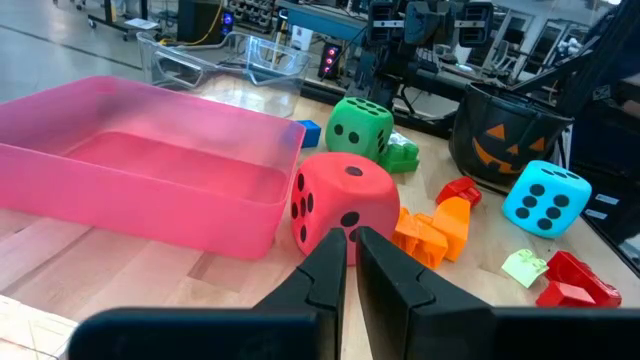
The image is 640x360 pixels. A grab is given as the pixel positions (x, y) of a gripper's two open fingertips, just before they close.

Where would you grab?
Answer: [[497, 259], [544, 288]]

